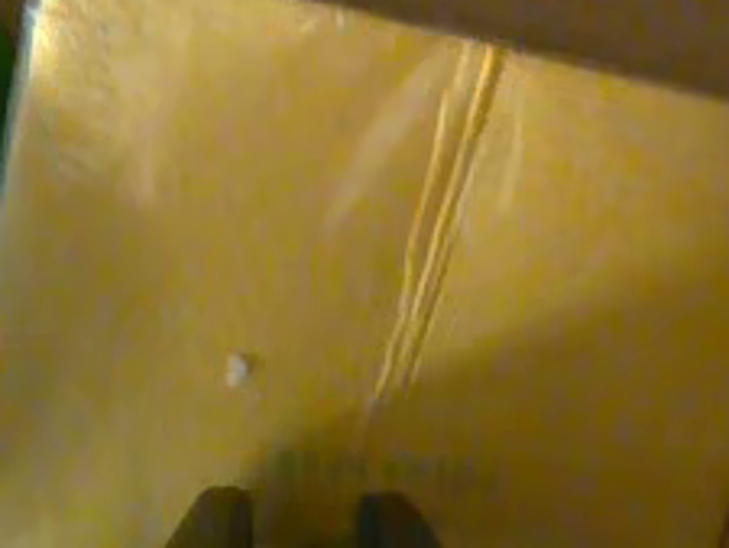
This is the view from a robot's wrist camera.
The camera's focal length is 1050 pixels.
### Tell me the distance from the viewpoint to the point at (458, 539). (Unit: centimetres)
about 10.4 cm

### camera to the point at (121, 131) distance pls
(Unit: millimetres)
about 87 mm

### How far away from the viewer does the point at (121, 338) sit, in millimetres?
about 92 mm

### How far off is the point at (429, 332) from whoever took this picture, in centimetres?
about 9.7 cm

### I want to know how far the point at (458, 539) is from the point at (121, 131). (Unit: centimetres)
about 5.0 cm

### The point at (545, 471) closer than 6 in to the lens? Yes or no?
yes

